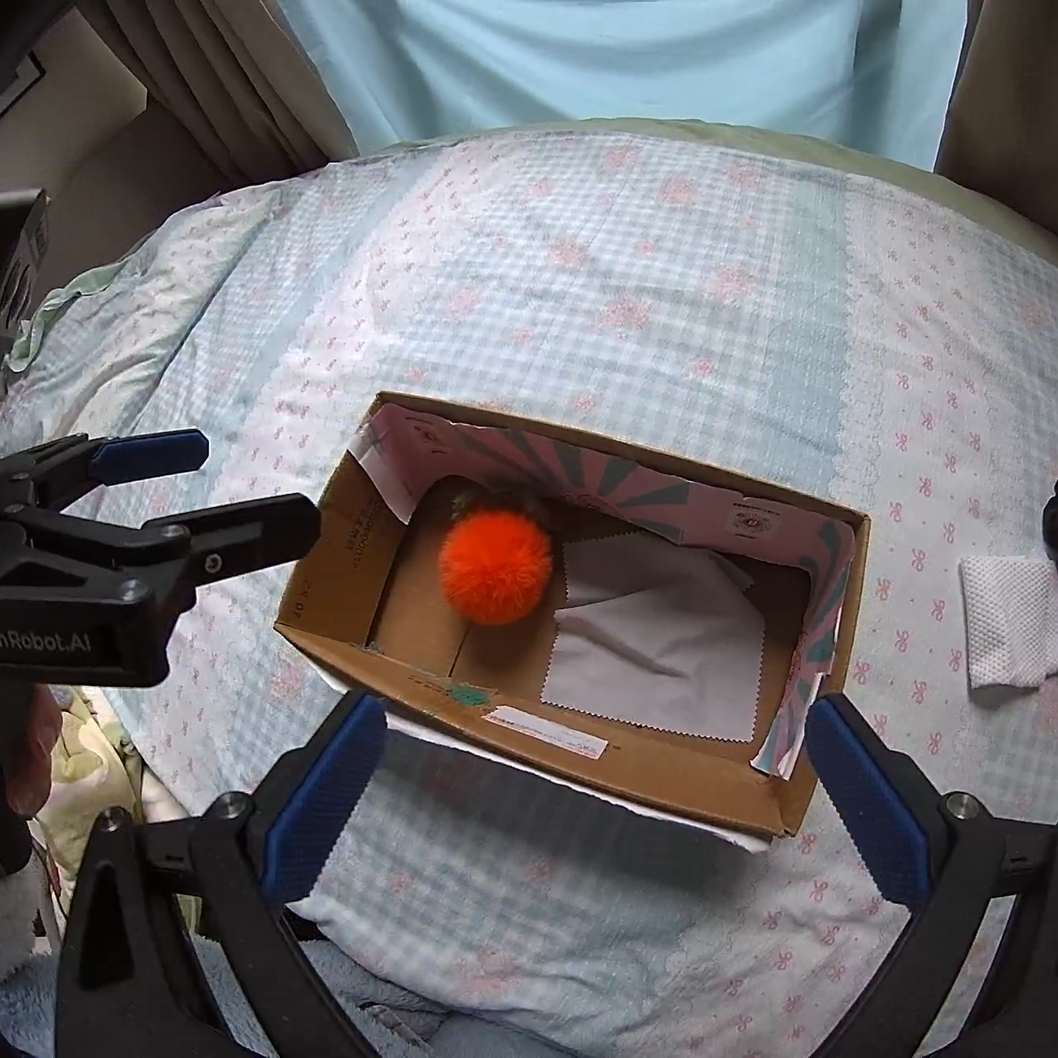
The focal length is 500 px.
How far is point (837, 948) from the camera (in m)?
0.234
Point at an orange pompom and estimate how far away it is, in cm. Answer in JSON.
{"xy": [492, 563], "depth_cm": 29.8}
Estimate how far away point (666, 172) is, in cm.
46.2
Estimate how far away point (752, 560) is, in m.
0.327
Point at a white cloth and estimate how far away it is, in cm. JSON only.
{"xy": [660, 633], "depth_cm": 32.3}
